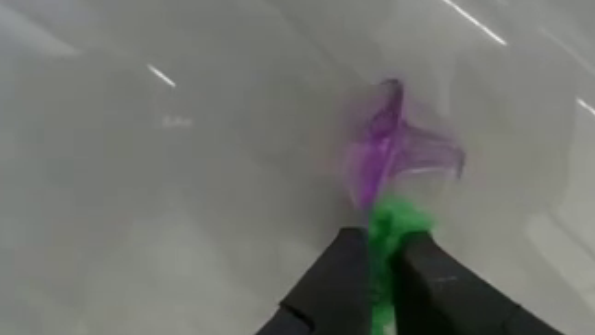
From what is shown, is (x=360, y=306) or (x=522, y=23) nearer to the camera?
(x=360, y=306)

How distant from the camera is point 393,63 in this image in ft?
0.35

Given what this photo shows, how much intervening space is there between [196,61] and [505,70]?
57 mm

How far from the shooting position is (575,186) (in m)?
0.12

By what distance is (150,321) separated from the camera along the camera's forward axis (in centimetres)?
12.3

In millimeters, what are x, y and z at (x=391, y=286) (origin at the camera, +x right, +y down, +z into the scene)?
(16, 20, 102)

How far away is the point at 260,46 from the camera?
10.7 centimetres

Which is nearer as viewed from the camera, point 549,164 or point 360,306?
point 360,306

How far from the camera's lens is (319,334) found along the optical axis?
6.8 centimetres

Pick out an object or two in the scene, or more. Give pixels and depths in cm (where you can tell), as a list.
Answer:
- purple trinket (393, 142): 11.1 cm
- green trinket (391, 232)

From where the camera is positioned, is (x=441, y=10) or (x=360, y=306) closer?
(x=360, y=306)

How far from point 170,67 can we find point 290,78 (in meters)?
0.02

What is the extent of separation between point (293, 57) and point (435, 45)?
0.085 feet

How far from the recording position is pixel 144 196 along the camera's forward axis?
115 millimetres

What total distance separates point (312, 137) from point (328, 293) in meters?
0.04

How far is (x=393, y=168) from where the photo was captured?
0.11 metres

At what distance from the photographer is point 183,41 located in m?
0.11

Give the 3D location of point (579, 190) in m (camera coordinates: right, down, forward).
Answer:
(0.056, 0.005, 0.116)
